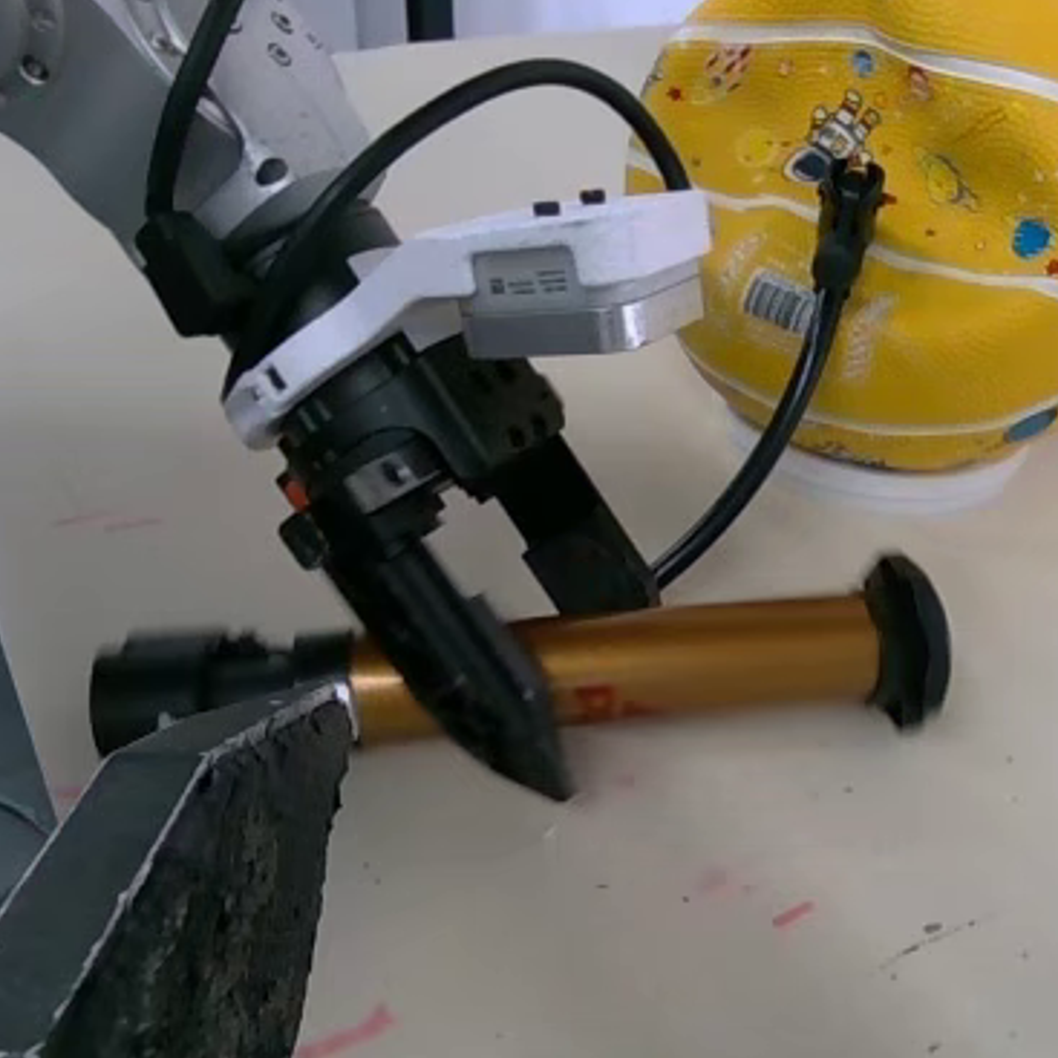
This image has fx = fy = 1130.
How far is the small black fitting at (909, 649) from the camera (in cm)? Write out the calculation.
True size ≈ 4.4 cm
Edges: (902, 557), (915, 726)
Size in pixels = √((915 - 902)² + (726 - 557)²) = 169 px
Distance from the camera = focal length · true size / size in pixels = 1130 · 4.4 / 169 = 29.4 cm
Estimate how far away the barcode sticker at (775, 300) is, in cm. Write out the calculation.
True size ≈ 2.2 cm
Edges: (747, 287), (812, 317)
Size in pixels = √((812 - 747)² + (317 - 287)²) = 72 px
Distance from the camera = focal length · true size / size in pixels = 1130 · 2.2 / 72 = 34.5 cm
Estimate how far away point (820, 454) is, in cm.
37.6
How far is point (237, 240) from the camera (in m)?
0.243
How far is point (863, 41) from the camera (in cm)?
32.4
